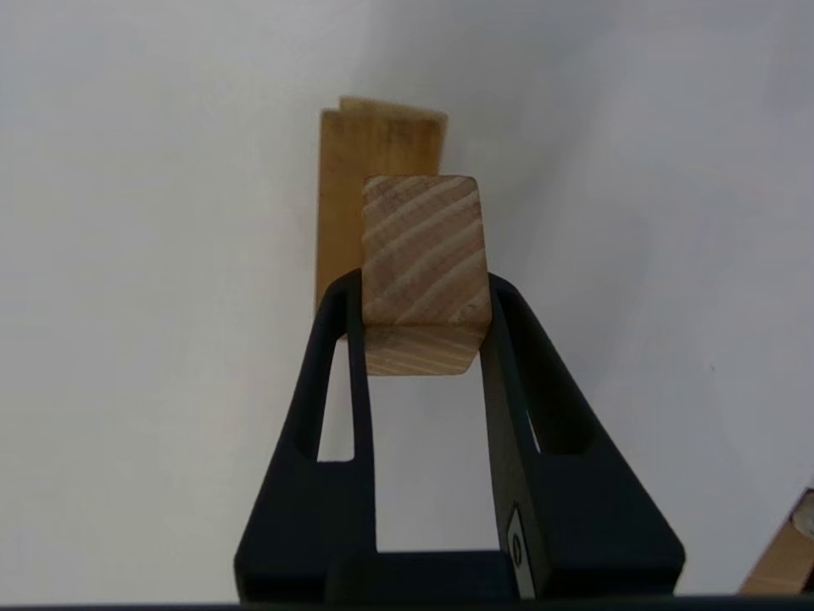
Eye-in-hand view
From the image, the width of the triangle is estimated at 25 mm.
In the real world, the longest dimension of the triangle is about 45 mm.
